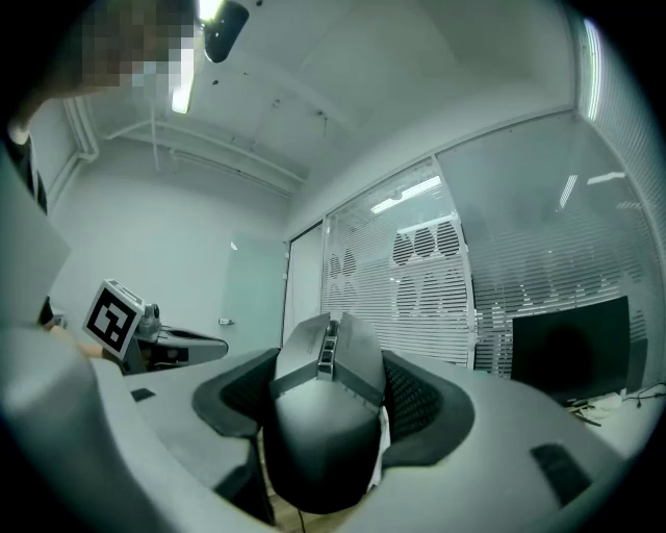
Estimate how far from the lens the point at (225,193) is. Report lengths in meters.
1.965 m

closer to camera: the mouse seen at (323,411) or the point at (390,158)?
the mouse seen at (323,411)

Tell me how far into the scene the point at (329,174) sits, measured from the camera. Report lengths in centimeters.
188.7 cm

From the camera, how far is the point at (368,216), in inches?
52.0 in

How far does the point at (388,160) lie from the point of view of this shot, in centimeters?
121.0 cm

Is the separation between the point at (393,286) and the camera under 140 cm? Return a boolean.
true

